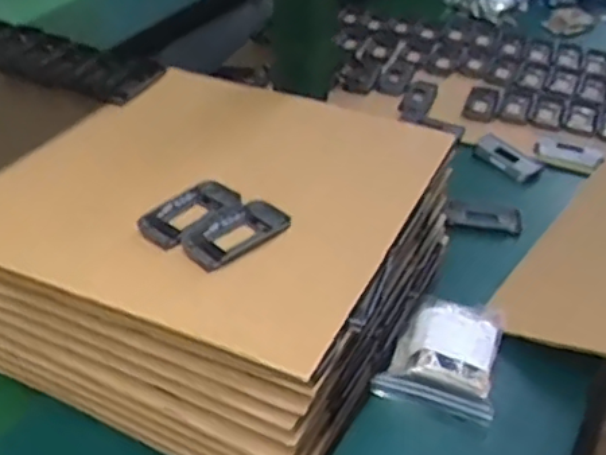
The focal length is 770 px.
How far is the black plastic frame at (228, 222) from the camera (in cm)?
53.7
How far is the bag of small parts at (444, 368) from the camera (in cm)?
61.0
